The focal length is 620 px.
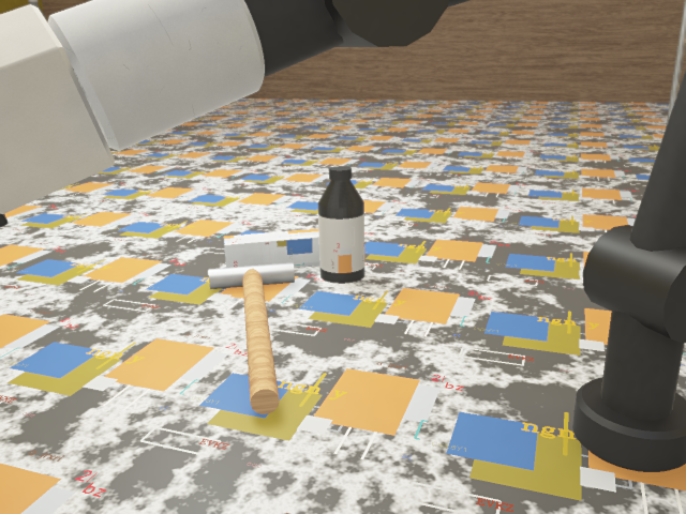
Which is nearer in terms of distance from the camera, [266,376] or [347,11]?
[347,11]

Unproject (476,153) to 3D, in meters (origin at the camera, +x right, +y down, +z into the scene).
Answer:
(0.375, -0.291, 1.748)

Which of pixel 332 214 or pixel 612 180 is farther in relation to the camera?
pixel 612 180

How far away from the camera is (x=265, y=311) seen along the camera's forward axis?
0.696 meters

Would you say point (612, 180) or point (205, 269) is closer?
point (205, 269)

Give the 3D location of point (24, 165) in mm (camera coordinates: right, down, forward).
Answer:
(-133, -38, 259)

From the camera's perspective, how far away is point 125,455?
0.486 m

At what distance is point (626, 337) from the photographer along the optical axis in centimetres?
44.8

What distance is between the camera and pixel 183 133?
228.3cm

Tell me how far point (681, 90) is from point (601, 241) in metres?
0.115

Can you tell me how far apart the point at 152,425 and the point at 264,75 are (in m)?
0.346

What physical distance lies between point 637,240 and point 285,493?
0.306 metres

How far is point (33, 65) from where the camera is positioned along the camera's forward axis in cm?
23.2

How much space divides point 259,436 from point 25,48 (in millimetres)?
358

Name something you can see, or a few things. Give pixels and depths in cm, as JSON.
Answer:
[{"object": "box", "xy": [273, 248], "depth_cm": 87.0}, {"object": "hammer", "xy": [256, 326], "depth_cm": 64.6}, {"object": "bottle", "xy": [341, 229], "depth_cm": 80.0}]

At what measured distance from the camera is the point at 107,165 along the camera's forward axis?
0.926 feet

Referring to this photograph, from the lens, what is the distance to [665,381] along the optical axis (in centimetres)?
44.7

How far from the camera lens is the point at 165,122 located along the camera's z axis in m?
0.271
